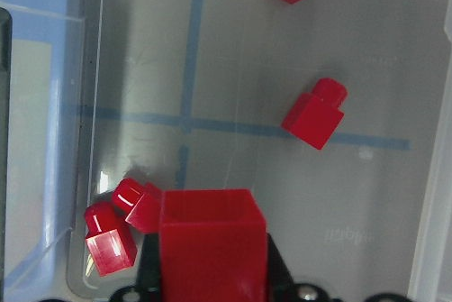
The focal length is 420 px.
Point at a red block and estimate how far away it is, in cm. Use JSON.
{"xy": [314, 115], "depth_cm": 33.7}
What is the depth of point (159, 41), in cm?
36.5
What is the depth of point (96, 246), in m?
0.35
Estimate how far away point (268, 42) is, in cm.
36.5
